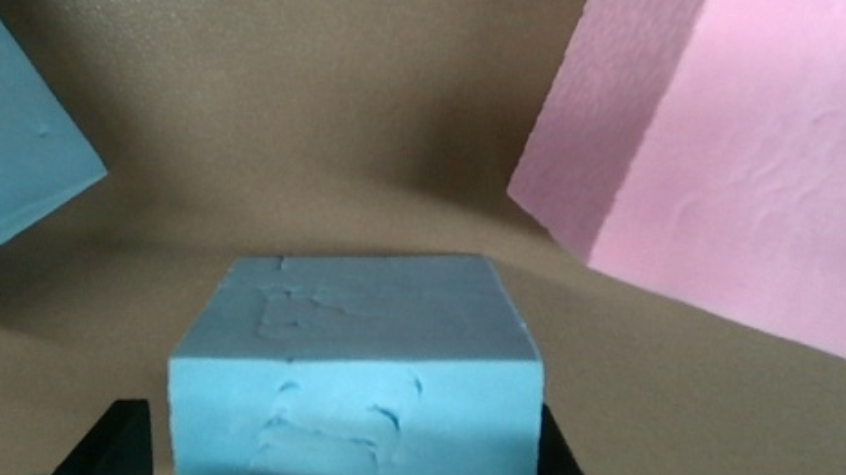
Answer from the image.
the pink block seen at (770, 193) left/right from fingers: 2.8 inches right.
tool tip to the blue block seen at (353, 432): 2.2 inches.
